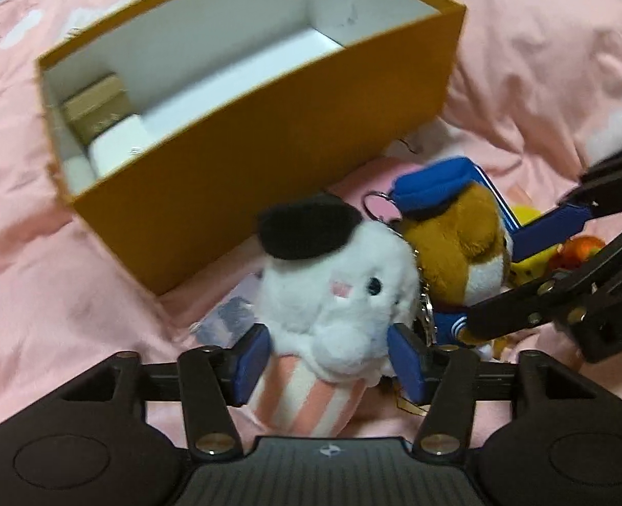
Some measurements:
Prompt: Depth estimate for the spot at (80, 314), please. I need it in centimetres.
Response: 18.1 centimetres

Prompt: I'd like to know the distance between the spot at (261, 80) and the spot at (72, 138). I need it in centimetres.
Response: 19.2 centimetres

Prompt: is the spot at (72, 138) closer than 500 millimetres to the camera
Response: Yep

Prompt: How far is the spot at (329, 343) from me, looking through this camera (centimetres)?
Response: 13.2 centimetres

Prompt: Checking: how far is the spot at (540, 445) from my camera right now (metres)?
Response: 0.053 metres

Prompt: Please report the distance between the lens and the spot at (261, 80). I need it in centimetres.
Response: 35.2 centimetres

